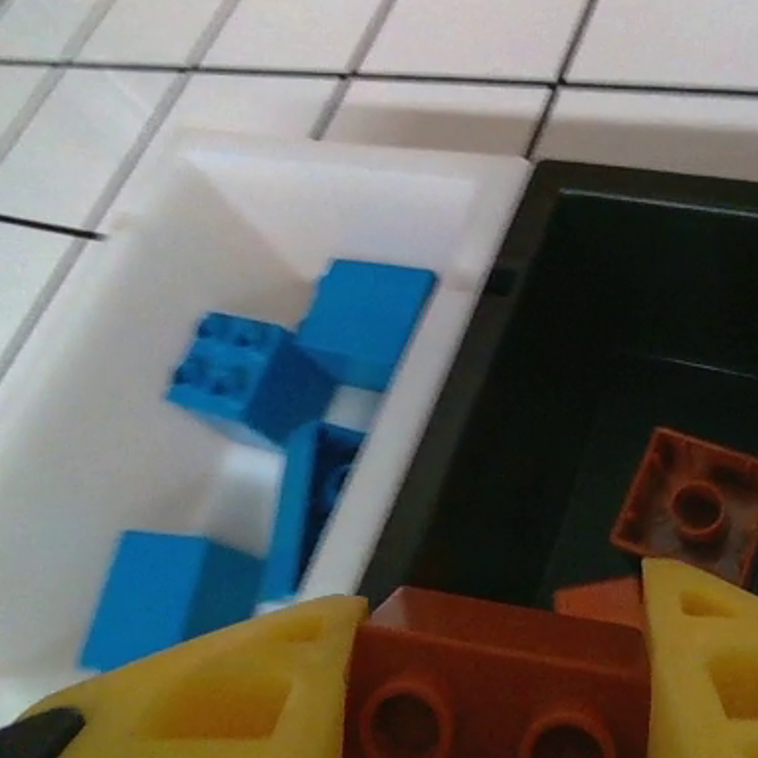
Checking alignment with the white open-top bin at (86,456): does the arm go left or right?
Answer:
left
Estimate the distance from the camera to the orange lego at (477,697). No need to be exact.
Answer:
0.07 m
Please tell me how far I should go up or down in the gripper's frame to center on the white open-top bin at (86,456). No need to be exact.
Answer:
down 0.06 m
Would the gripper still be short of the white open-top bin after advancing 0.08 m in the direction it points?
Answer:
yes
